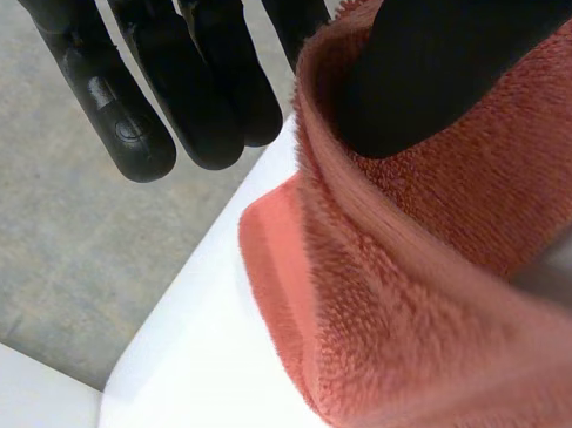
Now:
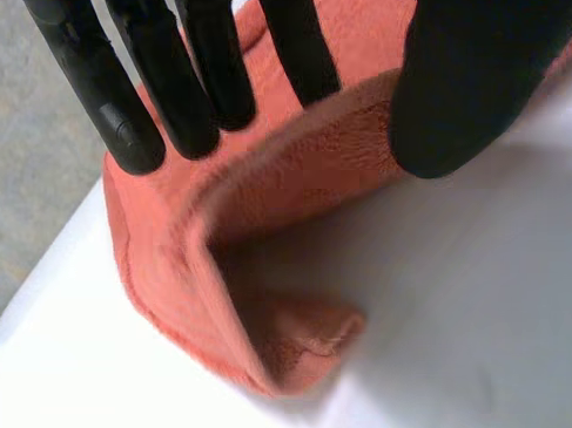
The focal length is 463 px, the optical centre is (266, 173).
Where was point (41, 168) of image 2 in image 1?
[150, 230]
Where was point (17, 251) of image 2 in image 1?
[127, 308]
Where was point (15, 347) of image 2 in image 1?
[134, 411]
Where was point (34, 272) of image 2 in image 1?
[143, 330]
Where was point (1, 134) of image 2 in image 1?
[116, 199]
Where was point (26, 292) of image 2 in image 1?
[137, 350]
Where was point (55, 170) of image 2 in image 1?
[163, 231]
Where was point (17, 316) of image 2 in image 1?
[130, 375]
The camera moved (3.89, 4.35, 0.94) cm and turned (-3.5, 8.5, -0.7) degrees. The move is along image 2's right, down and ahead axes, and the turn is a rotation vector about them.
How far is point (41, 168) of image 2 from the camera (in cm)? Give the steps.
Match in image 1: (150, 230)
Lens distortion: small
Without the rotation = (150, 230) rotated by (3.5, -8.5, 0.7) degrees = (74, 202)
Disparity in y = 202 - 168 = 34 px
Pixels from centre = 202 - 173 = 29 px
Depth = (focal length * move down - pixels from centre * move ahead) / disparity = (463 * 4.35 - 29 * 0.94) / 34 = (2014.05 - 27.26) / 34 = 1986.79 / 34 = 58.4 cm
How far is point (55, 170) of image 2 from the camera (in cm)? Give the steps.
Match in image 1: (163, 231)
Lens distortion: small
Without the rotation = (163, 231) rotated by (3.5, -8.5, 0.7) degrees = (88, 203)
Disparity in x = 88 - 55 = 33 px
Pixels from centre = 88 - 266 = -178 px
Depth = (focal length * move right - pixels from centre * move ahead) / disparity = (463 * 3.89 - (-178) * 0.94) / 33 = (1801.07 - (-167.32)) / 33 = 1968.39 / 33 = 59.6 cm
